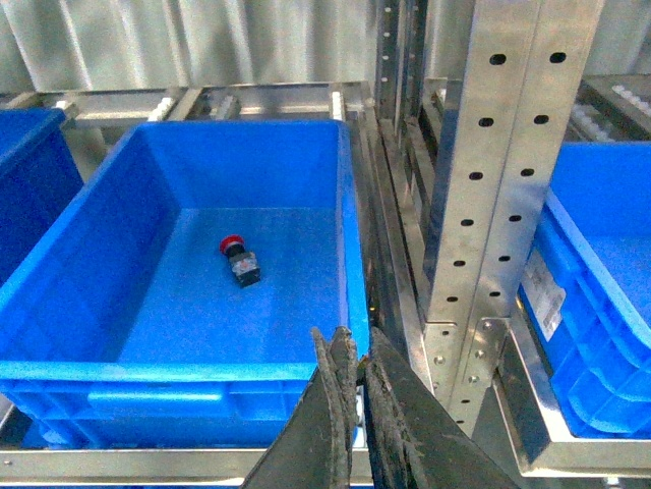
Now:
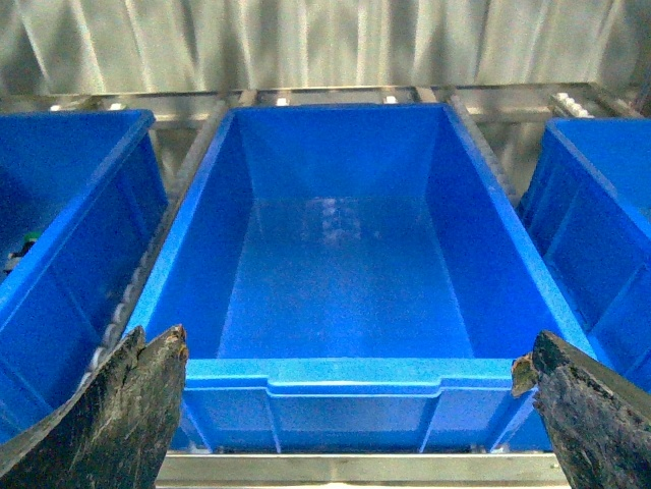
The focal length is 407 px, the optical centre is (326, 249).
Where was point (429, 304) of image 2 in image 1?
hidden
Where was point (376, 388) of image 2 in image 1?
hidden
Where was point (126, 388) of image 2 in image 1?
on the gripper
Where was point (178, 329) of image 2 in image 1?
on the gripper
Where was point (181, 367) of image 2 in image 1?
on the gripper
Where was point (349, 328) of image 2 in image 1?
hidden
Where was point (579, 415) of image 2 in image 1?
on the gripper
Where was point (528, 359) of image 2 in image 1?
on the gripper
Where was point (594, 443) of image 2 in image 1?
on the gripper
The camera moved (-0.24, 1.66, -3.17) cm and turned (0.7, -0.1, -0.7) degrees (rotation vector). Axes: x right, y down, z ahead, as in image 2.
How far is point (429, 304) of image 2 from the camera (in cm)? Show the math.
Same point in image 1: hidden, so can't triangulate
Estimated depth ≈ 56.9 cm
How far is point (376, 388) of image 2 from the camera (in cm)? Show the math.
Same point in image 1: hidden, so can't triangulate
Estimated depth ≈ 29.4 cm
